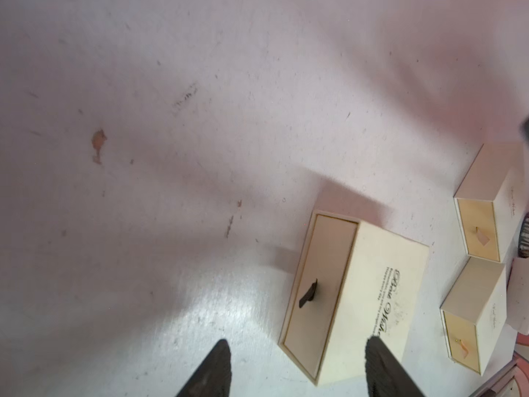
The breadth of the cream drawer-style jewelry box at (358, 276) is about 3.1 inches.
